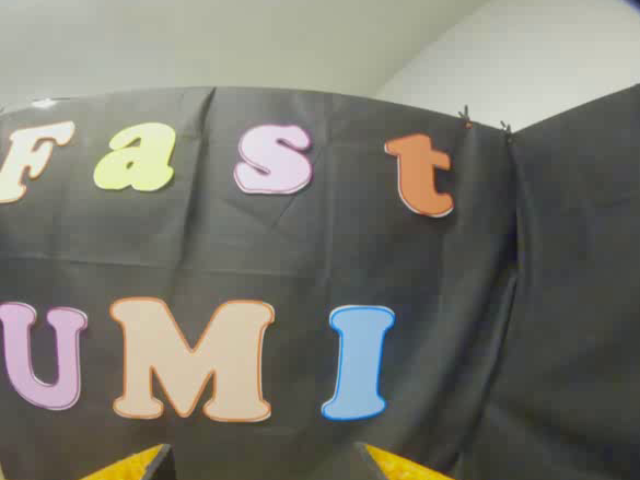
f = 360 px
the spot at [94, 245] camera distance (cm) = 67.3
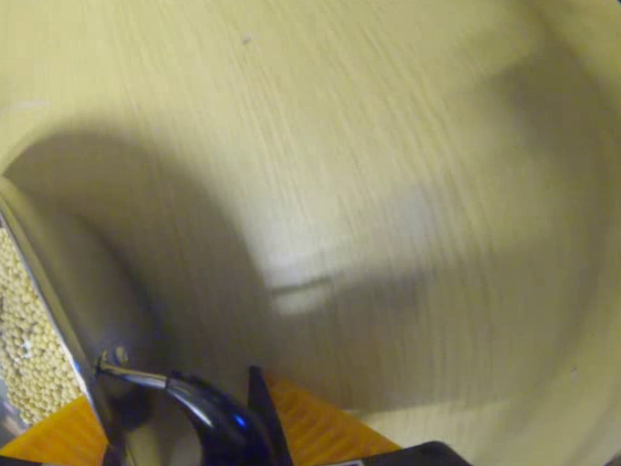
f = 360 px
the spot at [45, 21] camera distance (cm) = 16.4
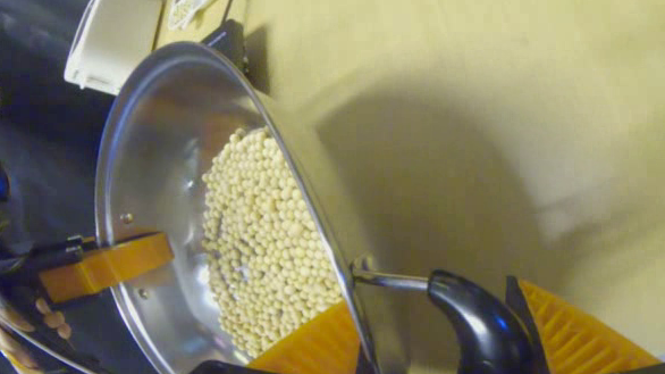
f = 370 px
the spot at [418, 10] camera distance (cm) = 28.7
